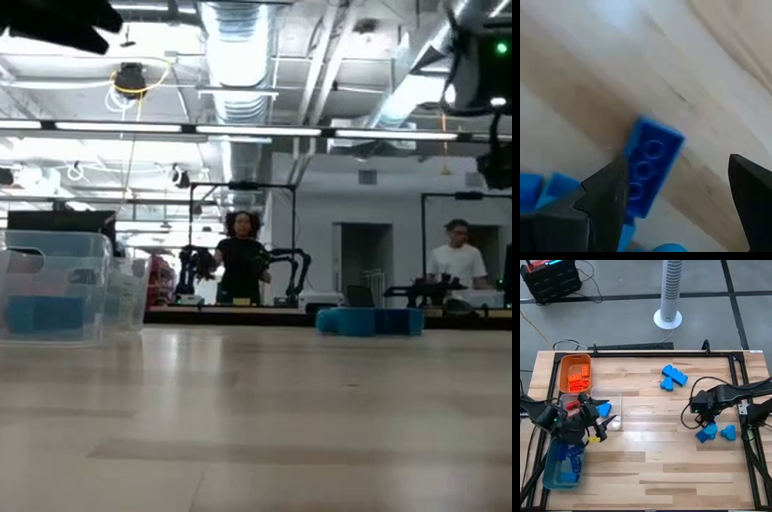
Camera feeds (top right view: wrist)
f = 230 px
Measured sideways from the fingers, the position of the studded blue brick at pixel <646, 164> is 0.016 metres left.
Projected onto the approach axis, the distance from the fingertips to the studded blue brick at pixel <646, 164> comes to 0.037 metres.
